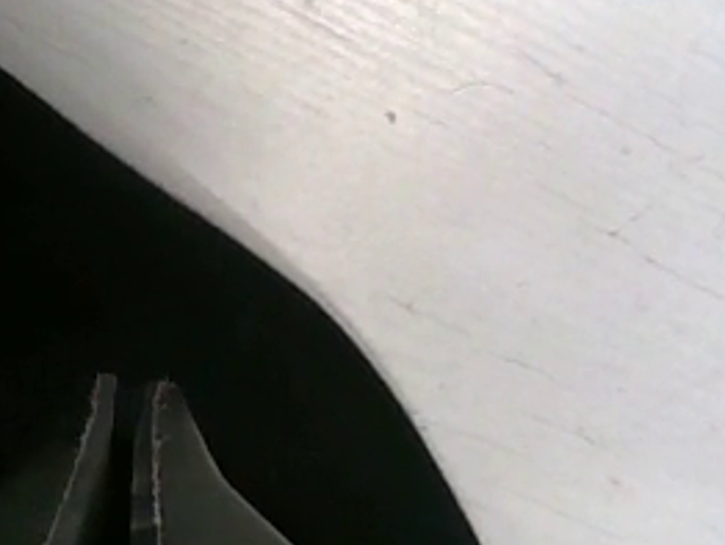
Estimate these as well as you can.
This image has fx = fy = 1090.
In this photo, of the spot at [505, 430] and the spot at [42, 114], the more distant one is the spot at [505, 430].
The segment joining the spot at [125, 67] and the spot at [723, 435] has a length of 0.145m.
Between the spot at [505, 430] and the spot at [311, 231], the distance is 0.060m.
The estimated depth of the spot at [65, 242] from the camera is 0.173m.
The vector from the spot at [195, 175] to the spot at [65, 242] has a length of 0.025m.
Of the spot at [723, 435] and the spot at [195, 175], the one farther from the camera is the spot at [723, 435].
The picture puts the spot at [311, 231] at a depth of 0.194m.
The spot at [125, 67] appears at a camera distance of 0.173m.
